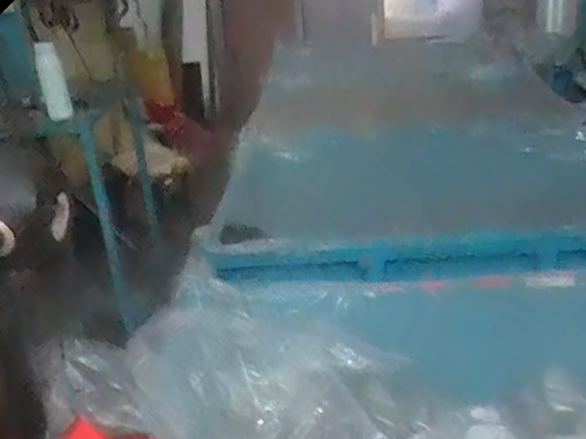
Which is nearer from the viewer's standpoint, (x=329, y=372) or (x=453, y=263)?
(x=329, y=372)

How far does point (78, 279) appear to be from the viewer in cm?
199.5

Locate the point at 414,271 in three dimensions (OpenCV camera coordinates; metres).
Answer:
(0.288, 0.123, 1.444)

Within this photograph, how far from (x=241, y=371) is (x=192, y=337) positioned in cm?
10.5

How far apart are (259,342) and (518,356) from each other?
726mm

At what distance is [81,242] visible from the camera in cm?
197.2

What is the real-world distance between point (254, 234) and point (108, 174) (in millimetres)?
1151

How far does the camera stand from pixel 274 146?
6.826 feet

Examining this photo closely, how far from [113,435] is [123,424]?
25mm

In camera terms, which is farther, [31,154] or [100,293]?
[100,293]

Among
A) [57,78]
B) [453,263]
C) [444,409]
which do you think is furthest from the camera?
[57,78]

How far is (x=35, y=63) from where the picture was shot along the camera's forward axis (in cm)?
170.3

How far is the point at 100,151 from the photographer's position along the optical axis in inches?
98.60

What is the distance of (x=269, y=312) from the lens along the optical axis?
1.156 m

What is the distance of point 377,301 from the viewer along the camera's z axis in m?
1.246

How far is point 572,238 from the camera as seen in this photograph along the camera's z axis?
1.302m

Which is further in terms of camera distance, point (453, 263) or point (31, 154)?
point (31, 154)

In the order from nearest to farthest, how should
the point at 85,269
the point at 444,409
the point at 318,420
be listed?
the point at 318,420 < the point at 444,409 < the point at 85,269

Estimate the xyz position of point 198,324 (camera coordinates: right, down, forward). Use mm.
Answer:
(-173, 192, 1110)

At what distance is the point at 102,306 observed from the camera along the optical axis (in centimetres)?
202.5

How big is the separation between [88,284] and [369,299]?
113.3cm

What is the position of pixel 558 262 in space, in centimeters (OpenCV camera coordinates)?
(57.6, 9.4, 131.8)

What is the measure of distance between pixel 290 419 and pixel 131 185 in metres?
1.668
